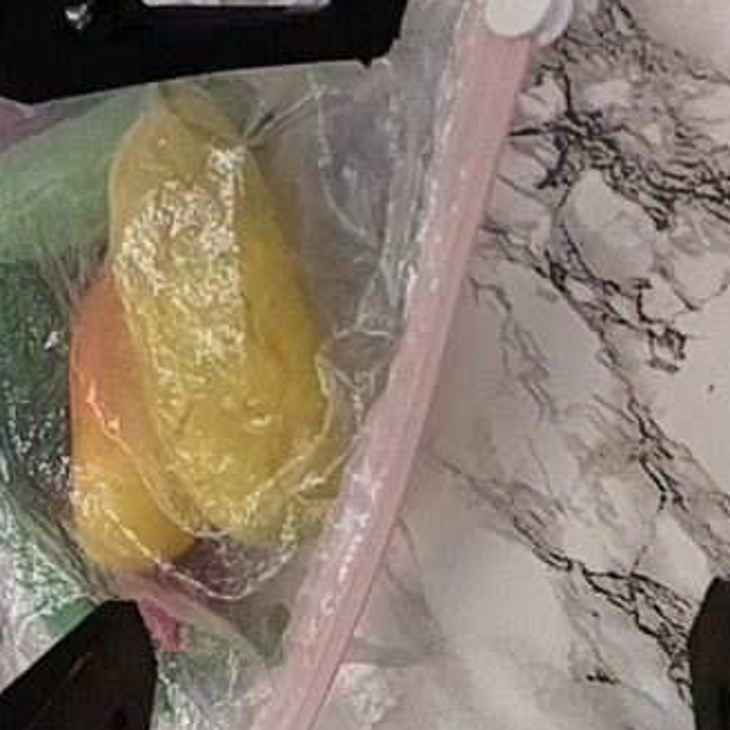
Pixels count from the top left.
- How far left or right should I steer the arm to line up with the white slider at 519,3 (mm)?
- 19 millimeters to the right, more or less.
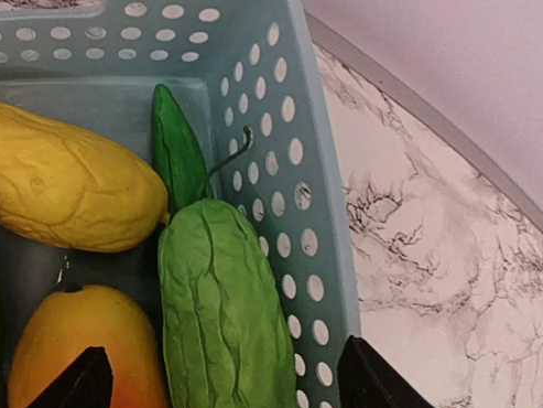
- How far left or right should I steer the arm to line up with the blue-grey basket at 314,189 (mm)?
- 28 millimeters to the right, more or less.
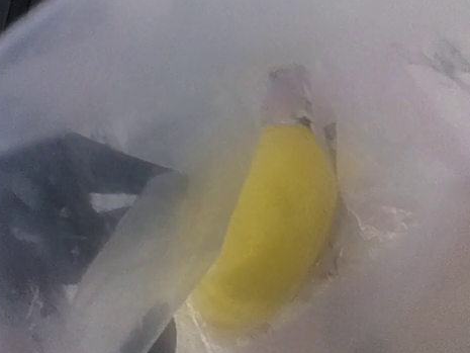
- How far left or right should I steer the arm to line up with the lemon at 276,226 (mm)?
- 11 millimeters to the right, more or less.
